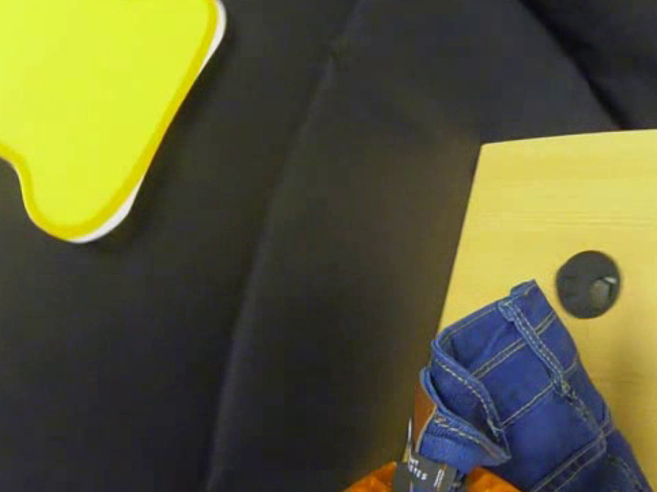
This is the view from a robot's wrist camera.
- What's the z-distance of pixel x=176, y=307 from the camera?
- Around 8.1 inches.
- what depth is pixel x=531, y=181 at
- Roughly 14.5 inches.
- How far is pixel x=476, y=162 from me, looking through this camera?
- Looks like 16.7 inches.
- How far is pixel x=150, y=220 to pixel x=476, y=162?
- Around 13.3 inches, point to point.
